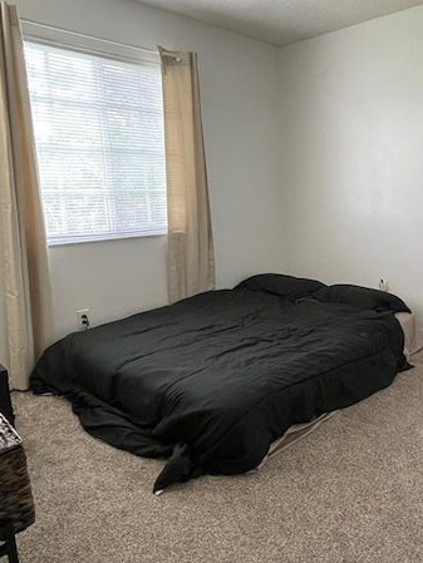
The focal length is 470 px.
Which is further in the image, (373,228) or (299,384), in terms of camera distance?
(373,228)

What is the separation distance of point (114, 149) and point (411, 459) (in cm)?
282

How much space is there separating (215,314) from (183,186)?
1088mm

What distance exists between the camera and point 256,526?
5.84 ft

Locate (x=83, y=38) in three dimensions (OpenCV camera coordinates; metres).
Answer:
(-0.82, -1.64, 3.33)

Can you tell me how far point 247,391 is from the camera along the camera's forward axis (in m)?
2.23

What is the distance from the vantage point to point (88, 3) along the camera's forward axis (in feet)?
10.9

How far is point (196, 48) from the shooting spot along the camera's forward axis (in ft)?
12.7

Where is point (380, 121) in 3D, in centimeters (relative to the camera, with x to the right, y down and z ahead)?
(142, -133, 370)

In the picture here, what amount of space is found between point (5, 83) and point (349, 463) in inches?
112

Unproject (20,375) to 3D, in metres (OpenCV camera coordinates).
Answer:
(-1.15, 0.58, 3.17)

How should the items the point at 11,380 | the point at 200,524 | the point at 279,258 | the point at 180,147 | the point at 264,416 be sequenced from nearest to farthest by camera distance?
the point at 200,524 → the point at 264,416 → the point at 11,380 → the point at 180,147 → the point at 279,258

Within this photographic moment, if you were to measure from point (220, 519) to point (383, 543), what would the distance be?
62 centimetres

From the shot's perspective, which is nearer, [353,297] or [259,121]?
[353,297]

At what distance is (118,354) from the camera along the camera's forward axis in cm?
282

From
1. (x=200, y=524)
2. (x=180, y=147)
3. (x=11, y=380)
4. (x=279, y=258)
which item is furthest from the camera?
(x=279, y=258)

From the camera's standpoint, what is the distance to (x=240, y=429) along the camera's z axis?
2.09 metres

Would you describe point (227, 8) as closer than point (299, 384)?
No

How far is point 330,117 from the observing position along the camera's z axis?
13.4 ft

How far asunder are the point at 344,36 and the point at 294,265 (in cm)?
210

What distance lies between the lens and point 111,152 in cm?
354

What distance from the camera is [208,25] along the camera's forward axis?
394cm

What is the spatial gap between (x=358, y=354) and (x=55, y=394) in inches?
73.2
